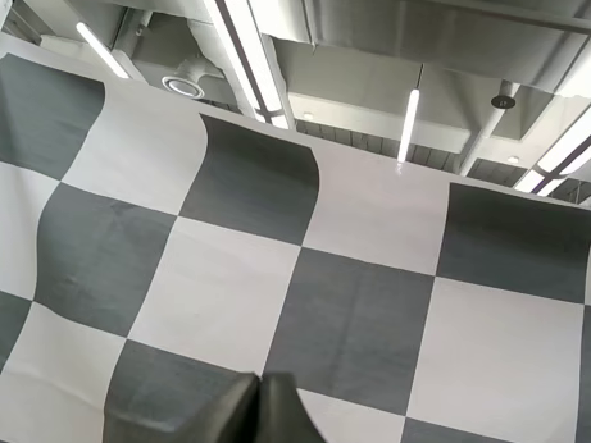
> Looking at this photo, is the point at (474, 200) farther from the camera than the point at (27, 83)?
no
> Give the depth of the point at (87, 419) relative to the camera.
around 54.4 cm
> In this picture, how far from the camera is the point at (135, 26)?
around 395.1 cm
